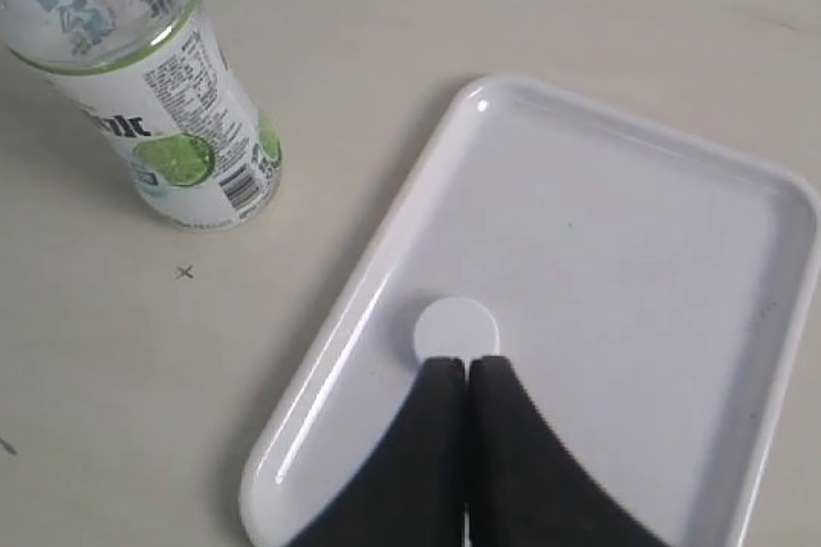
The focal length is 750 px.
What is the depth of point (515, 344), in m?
0.348
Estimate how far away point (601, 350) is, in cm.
34.5
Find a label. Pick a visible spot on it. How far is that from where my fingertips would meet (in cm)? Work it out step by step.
Where the fingertips would meet: pixel (469, 416), depth ≈ 12.0 cm
Label: pixel (197, 148), depth ≈ 32.4 cm
Forward = object depth - fingertip depth = 32.4 - 12.0 = 20.4 cm
Right of the fingertips ≈ -11.4 cm
Down from the fingertips ≈ -5.8 cm
Distance = sqrt(forward^2 + right^2 + down^2) = sqrt(20.4^2 + (-11.4)^2 + (-5.8)^2) = 24.1 cm
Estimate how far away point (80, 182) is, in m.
0.399
